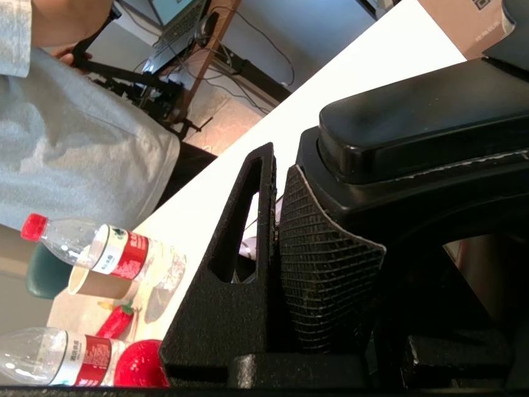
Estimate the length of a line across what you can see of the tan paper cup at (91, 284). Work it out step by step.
True size ≈ 10.1 cm
Edges: (69, 279), (128, 293)
Size in pixels = √((128 - 69)² + (293 - 279)²) = 61 px
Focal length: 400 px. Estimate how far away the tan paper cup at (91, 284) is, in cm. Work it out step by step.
Distance from the camera = focal length · true size / size in pixels = 400 · 10.1 / 61 = 66.2 cm
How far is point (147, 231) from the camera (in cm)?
74.0
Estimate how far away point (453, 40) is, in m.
0.330
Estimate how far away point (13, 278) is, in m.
1.914
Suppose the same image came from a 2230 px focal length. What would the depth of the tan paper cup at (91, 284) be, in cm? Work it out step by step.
Distance from the camera = focal length · true size / size in pixels = 2230 · 10.1 / 61 = 369.2 cm
